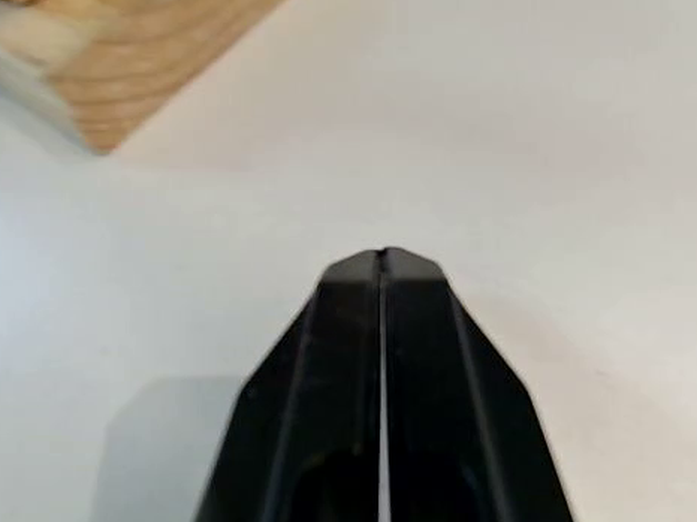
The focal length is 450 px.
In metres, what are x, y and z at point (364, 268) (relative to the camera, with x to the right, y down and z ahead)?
(0.003, 0.001, 0.083)

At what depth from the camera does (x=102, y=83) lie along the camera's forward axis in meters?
0.15

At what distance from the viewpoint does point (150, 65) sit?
6.28 inches

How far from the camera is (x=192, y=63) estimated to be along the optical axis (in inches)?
6.71

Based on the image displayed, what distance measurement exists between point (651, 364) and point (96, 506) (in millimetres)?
127

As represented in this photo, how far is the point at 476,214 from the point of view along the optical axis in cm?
12.4

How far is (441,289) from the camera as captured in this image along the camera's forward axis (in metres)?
0.08

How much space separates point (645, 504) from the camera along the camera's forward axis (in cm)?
8.8

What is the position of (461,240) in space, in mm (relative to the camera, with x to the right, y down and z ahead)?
(31, -6, 121)

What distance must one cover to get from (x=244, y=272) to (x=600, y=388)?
0.303ft

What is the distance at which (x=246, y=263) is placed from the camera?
0.13 m

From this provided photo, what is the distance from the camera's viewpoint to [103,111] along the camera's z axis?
0.16m

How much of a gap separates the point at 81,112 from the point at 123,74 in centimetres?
1.9

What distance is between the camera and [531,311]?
10.9 centimetres

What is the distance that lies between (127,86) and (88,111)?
0.01 meters

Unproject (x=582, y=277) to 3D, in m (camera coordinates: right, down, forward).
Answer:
(0.059, 0.004, 0.111)
